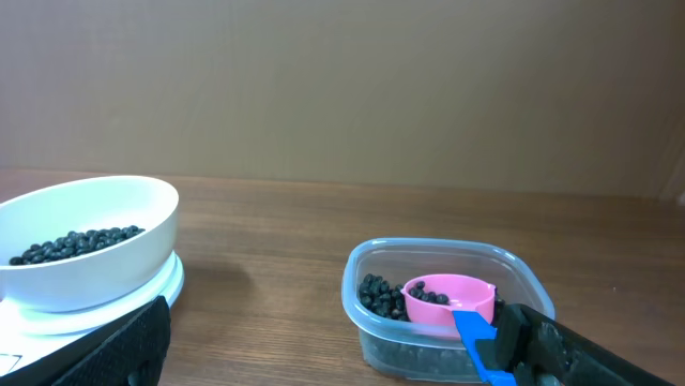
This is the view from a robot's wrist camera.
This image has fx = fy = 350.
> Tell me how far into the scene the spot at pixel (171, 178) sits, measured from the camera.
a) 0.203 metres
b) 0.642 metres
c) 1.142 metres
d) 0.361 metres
b)
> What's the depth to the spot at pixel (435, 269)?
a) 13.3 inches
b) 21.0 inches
a)
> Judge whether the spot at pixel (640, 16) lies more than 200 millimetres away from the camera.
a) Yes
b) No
a)
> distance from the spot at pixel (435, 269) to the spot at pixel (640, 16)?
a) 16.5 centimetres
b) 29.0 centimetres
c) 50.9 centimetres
c)
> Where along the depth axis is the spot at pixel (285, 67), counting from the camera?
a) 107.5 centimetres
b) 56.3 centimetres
b)
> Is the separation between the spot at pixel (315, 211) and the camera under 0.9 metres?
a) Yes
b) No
a)
